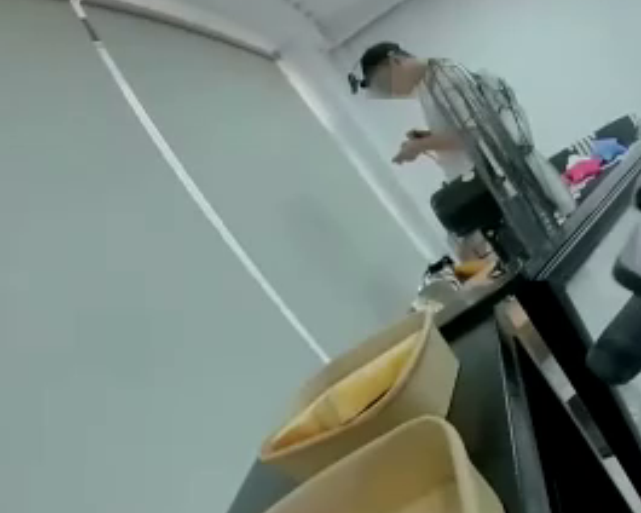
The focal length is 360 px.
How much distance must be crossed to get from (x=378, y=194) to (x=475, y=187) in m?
1.857

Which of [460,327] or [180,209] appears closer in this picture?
[460,327]

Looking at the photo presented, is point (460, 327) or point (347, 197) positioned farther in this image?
point (347, 197)

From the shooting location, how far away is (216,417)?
843mm

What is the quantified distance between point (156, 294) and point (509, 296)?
2.831ft

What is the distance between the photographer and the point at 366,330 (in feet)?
5.332

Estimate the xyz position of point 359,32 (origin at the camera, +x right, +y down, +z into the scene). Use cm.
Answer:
(21.3, -208.4, 339.3)

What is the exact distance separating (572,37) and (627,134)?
101.5 centimetres

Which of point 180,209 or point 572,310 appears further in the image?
point 180,209

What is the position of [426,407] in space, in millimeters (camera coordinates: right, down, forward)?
(58, 89, 198)

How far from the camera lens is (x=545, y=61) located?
2.765 meters

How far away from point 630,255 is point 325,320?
4.475ft

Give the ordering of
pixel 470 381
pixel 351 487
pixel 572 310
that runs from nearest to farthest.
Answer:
pixel 351 487, pixel 470 381, pixel 572 310

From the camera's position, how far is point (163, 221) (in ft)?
3.638

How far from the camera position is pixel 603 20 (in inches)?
97.00

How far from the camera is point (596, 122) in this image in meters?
2.651

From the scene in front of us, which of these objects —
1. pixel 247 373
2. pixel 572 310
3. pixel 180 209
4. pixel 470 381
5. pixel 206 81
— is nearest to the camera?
pixel 470 381

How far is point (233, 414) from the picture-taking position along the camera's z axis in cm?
87.9

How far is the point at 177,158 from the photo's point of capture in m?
1.319

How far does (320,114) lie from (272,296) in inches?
76.09

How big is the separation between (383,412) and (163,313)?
2.766ft

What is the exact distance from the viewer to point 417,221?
9.538 ft

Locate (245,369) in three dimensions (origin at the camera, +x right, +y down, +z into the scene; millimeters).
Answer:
(-210, 289, 1005)
